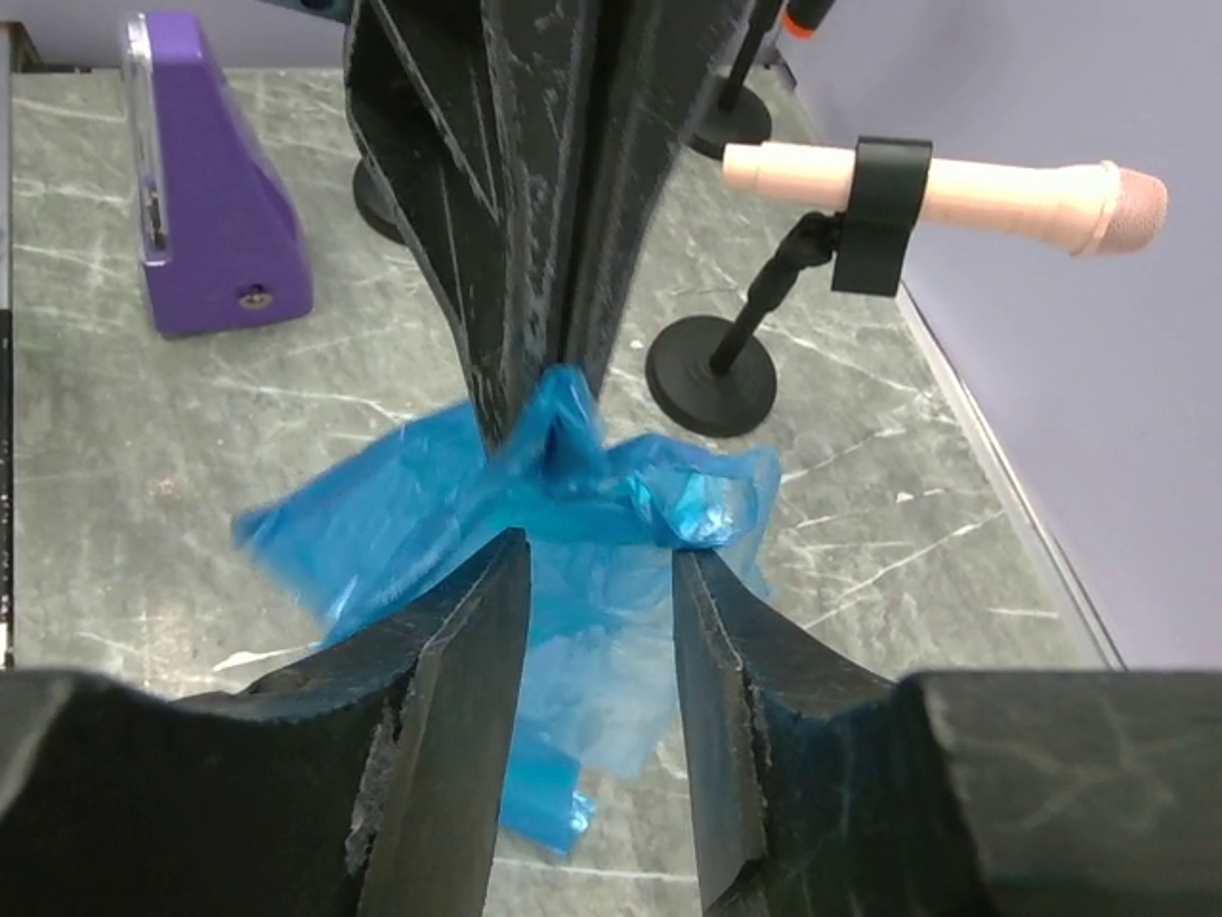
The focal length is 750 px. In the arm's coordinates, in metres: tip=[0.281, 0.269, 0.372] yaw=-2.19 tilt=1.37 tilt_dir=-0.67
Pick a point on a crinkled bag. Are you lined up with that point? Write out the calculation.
Crinkled bag: at (652, 482)
Spot straight below the gripper: (598, 547)
Offset right in the picture ≈ 0.002 m
Offset up in the picture ≈ 0.002 m
Picture right, in the arm's axes = (cos(yaw), sin(yaw)) = (cos(-2.19), sin(-2.19)) = (-0.580, -0.814)
Picture up, in the arm's axes = (-sin(yaw), cos(yaw)) = (0.814, -0.580)
Move = offset right * picture right + offset up * picture up = 0.002 * (-0.580, -0.814) + 0.002 * (0.814, -0.580) = (0.000, -0.003) m
Goal = tip + move = (0.281, 0.269) + (0.000, -0.003) = (0.281, 0.266) m
Distance to move = sqrt(0.000^2 + (-0.003)^2) = 0.003 m
Lined up (within 0.02 m)? 0.003 < 0.02, so yes
